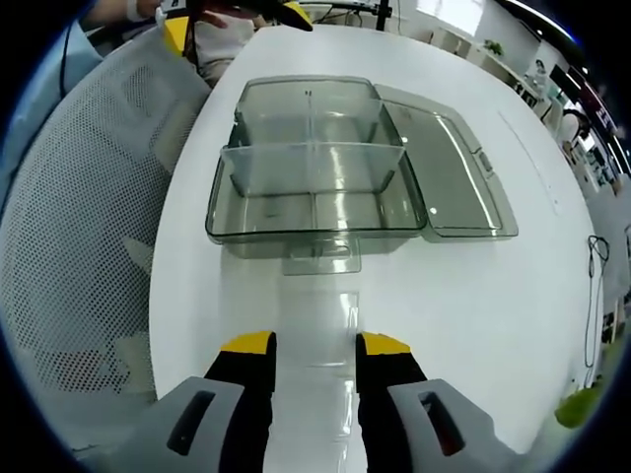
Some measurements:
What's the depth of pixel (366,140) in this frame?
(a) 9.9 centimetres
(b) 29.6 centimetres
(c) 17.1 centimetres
(c) 17.1 centimetres
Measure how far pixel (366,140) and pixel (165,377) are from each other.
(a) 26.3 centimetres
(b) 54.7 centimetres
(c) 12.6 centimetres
(a) 26.3 centimetres
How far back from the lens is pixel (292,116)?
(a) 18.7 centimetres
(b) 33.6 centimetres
(a) 18.7 centimetres
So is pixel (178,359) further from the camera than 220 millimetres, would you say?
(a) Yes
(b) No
(b) No
